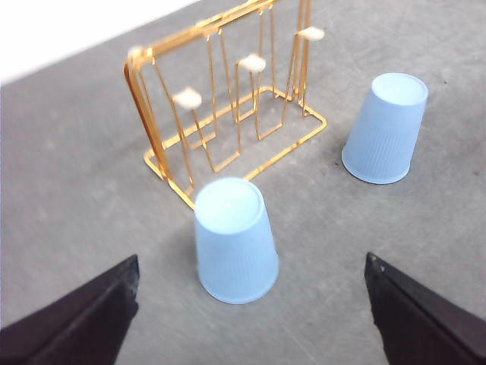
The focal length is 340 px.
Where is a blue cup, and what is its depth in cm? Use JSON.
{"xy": [380, 144], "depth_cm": 38.4}
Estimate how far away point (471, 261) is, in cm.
35.2
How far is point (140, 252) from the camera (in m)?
0.377
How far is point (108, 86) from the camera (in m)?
0.578
